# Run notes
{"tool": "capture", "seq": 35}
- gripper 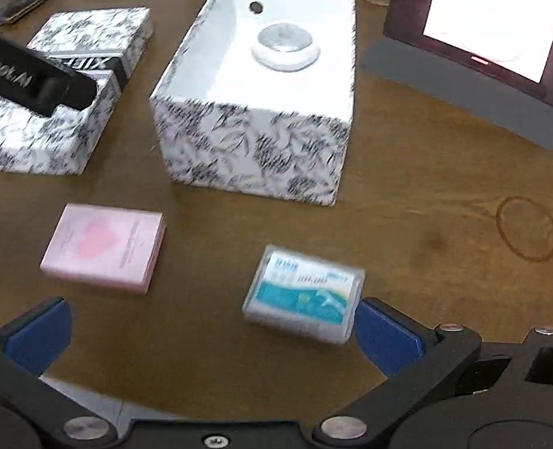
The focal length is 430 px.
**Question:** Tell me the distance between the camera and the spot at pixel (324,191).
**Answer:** The camera is 14.6 inches from the spot at pixel (324,191).

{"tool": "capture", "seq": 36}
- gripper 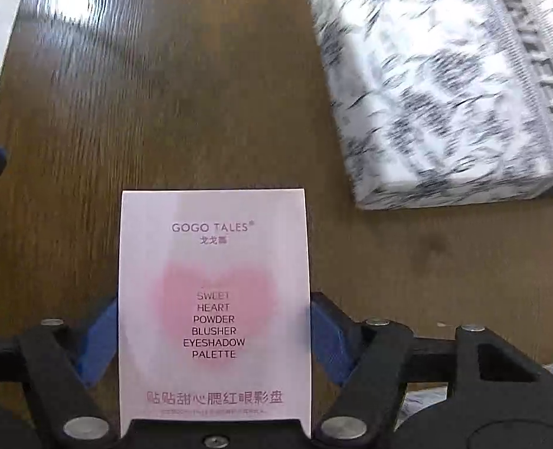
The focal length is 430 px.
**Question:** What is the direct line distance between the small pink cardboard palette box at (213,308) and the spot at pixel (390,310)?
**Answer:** roughly 4.7 inches

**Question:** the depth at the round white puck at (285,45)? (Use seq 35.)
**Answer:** 18.9 inches, roughly.

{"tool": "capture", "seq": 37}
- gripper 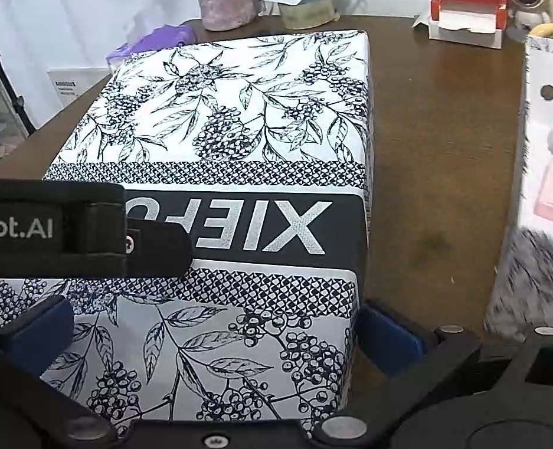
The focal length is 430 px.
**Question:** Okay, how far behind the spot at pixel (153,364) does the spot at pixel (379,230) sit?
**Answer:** Just about 9.5 inches.

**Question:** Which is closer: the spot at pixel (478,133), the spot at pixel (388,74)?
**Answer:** the spot at pixel (478,133)

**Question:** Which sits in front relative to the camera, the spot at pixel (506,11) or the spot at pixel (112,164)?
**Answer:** It looks like the spot at pixel (112,164) is nearer.

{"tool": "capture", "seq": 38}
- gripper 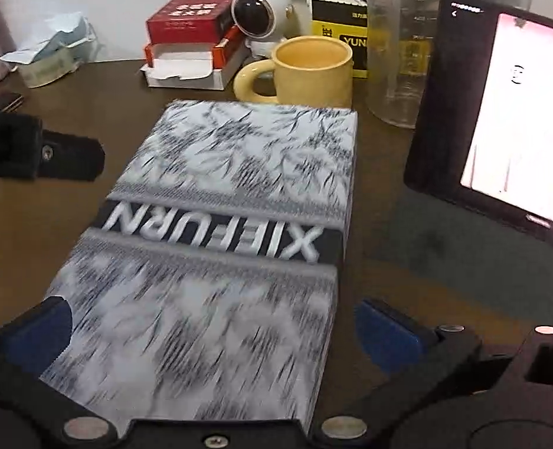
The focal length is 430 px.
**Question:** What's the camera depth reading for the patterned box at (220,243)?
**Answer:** 9.7 inches from the camera.

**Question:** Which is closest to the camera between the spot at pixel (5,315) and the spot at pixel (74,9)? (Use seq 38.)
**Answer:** The spot at pixel (5,315) is closer.

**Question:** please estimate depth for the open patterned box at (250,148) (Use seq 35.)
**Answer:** Roughly 13.6 inches.

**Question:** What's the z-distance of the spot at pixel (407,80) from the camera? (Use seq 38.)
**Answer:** It's roughly 17.4 inches from the lens.

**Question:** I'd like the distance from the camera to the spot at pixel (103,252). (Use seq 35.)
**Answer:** 13.1 inches, roughly.

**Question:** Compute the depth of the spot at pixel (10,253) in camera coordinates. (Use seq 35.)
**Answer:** 13.6 inches or so.

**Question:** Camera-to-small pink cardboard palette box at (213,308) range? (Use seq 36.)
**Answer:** It's 5.1 inches away.

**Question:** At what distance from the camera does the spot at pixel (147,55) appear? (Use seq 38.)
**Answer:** The depth is 21.6 inches.

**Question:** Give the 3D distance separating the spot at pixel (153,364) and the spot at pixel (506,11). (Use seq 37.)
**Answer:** About 25.4 inches apart.

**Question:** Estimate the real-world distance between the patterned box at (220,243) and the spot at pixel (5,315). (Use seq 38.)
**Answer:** 9.3 inches

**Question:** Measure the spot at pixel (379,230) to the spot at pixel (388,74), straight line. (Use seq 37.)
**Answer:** roughly 11.0 inches

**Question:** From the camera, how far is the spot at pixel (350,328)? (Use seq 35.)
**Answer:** It's roughly 11.9 inches from the lens.

